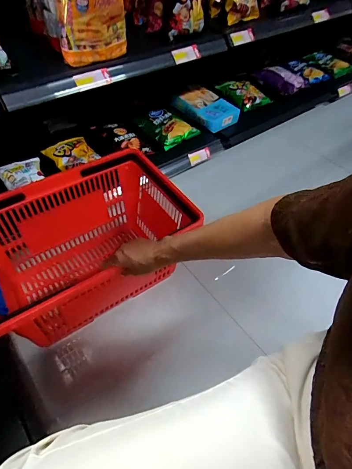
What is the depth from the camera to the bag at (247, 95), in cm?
133.1
